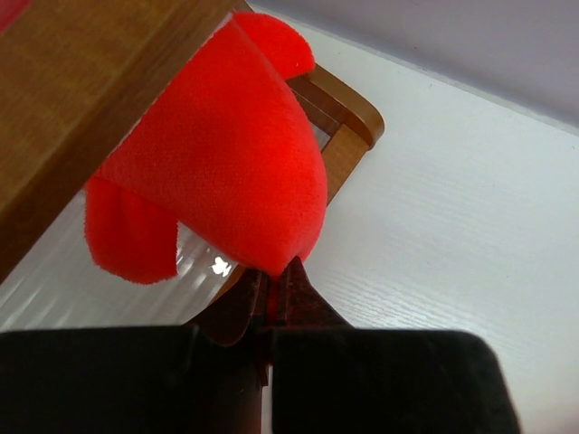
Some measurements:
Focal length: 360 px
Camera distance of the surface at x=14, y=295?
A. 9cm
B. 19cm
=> B. 19cm
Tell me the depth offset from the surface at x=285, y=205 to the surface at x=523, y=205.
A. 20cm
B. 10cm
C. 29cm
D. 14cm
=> B. 10cm
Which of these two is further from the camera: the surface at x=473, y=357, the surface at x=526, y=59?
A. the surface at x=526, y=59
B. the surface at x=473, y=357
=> A. the surface at x=526, y=59
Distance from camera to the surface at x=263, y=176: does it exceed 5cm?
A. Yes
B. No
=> A. Yes
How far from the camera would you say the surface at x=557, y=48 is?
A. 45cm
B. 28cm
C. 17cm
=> C. 17cm
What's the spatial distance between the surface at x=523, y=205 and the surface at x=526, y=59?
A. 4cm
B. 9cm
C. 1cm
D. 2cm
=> B. 9cm
